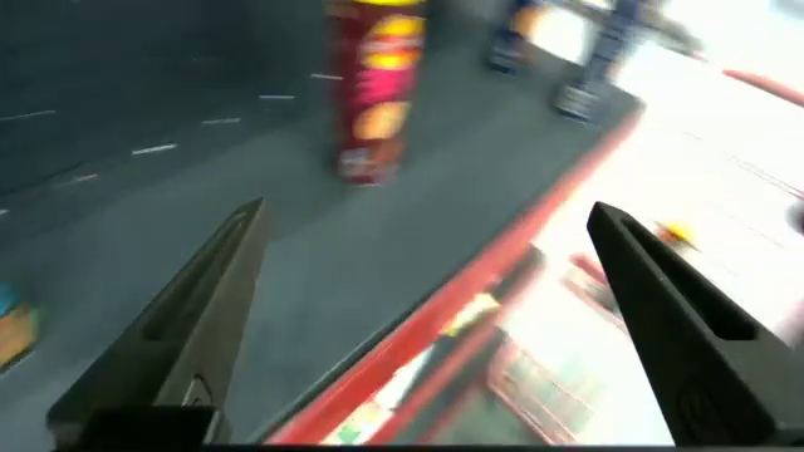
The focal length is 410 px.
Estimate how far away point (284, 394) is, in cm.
30.5
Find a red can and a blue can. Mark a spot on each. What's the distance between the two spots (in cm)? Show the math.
Red can: pixel (378, 24), depth ≈ 31.9 cm
Blue can: pixel (511, 38), depth ≈ 57.8 cm
Gap in the image plane ≈ 20.9 cm
Depth gap = 57.8 - 31.9 = 25.9 cm
Total distance = √(gap in the image plane² + depth gap²) = √(20.9² + 25.9²) = 33.3 cm
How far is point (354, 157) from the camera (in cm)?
41.8
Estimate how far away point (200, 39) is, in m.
0.40
